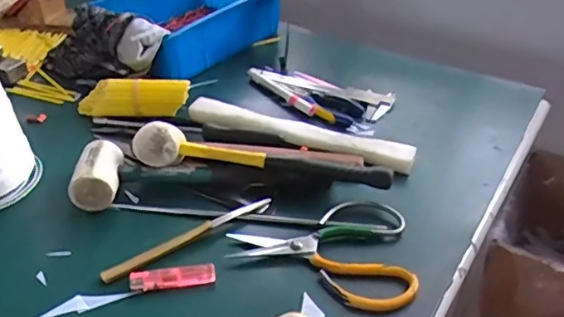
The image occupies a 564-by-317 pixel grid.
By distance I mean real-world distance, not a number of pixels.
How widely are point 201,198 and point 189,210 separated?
0.021 metres

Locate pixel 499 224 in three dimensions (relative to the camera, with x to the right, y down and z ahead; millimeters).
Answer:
(420, 127, 1028)

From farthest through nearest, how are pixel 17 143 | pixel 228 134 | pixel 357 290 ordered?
pixel 228 134 → pixel 17 143 → pixel 357 290

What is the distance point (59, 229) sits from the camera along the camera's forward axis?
55.9 centimetres

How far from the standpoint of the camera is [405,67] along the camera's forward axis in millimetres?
891

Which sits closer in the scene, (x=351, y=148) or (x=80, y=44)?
(x=351, y=148)

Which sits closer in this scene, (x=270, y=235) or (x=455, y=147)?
(x=270, y=235)

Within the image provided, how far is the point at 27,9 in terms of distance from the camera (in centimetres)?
96.9

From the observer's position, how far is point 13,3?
3.302 ft

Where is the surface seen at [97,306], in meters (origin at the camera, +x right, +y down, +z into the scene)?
(-0.166, 0.133, 0.478)

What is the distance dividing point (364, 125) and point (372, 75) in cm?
25.3

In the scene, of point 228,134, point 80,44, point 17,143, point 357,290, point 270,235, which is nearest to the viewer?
point 357,290

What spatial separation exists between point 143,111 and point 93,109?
0.252 feet

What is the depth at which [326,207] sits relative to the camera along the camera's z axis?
23.82 inches

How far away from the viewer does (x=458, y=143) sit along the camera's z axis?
2.285 ft

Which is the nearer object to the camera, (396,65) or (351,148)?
(351,148)

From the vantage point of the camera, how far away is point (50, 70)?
34.15 inches

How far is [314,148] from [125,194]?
0.233 meters

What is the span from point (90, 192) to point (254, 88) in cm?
33.3

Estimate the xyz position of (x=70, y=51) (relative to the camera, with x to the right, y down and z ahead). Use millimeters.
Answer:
(-333, -169, 837)

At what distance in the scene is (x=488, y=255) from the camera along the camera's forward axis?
3.223 feet

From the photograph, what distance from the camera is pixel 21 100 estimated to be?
784mm

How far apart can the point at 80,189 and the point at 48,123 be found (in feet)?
0.726
